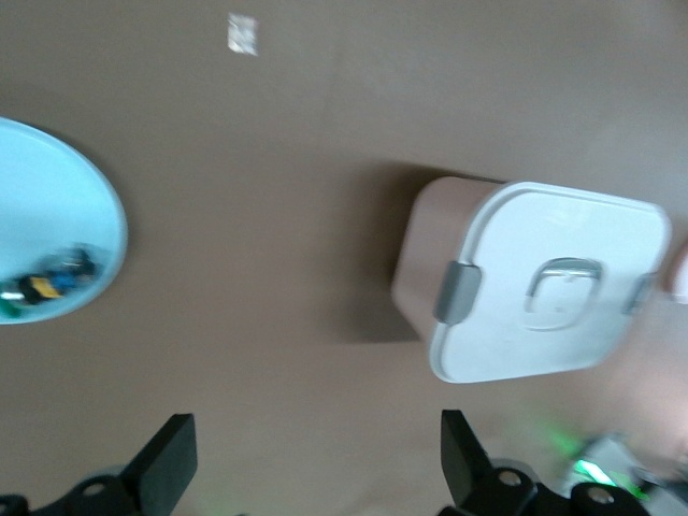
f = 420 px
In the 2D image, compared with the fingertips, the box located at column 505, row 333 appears higher.
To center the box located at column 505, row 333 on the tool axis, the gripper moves 18.3 centimeters to the right and 4.1 centimeters down.
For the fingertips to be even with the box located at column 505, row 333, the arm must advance 28.7 centimeters.
